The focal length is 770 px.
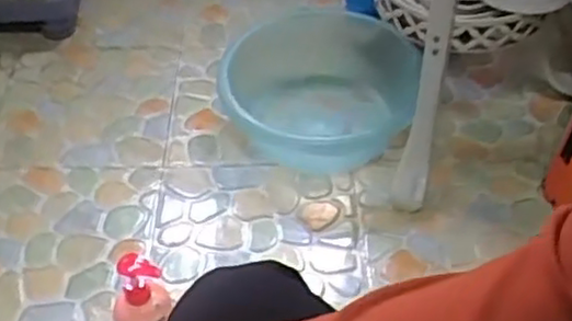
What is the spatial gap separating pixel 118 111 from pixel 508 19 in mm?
672

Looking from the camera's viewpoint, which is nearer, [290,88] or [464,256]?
[464,256]

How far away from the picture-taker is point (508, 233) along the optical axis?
1.142 meters

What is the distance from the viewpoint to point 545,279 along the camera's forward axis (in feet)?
0.767

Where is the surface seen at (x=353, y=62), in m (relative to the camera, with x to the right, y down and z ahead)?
(0.120, -0.174, 1.365)

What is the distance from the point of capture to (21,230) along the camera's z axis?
1.138m

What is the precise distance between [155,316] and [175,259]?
0.647 feet

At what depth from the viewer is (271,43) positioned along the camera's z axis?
135.2 centimetres

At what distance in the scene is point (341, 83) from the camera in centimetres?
137.5

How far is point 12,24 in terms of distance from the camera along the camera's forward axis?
145.9 centimetres

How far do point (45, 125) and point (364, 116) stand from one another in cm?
55.2

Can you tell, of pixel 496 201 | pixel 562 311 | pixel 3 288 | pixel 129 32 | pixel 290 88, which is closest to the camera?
pixel 562 311

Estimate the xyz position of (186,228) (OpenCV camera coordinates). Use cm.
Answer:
(-14.9, 10.2, 114.8)

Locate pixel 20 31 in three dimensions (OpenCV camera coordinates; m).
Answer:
(-0.514, -0.250, 1.471)

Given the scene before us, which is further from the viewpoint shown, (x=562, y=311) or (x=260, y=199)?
(x=260, y=199)

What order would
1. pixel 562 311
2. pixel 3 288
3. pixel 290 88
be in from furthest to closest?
pixel 290 88
pixel 3 288
pixel 562 311

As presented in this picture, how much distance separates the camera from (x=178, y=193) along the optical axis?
3.967ft

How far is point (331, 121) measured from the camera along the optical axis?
1.314 meters

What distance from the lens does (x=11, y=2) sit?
143.3 cm

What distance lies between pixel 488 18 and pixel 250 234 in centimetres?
45.6

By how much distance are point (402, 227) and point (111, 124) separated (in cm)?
53.3

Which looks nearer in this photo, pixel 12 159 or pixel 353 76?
pixel 12 159

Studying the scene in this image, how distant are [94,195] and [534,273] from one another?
1.024 meters
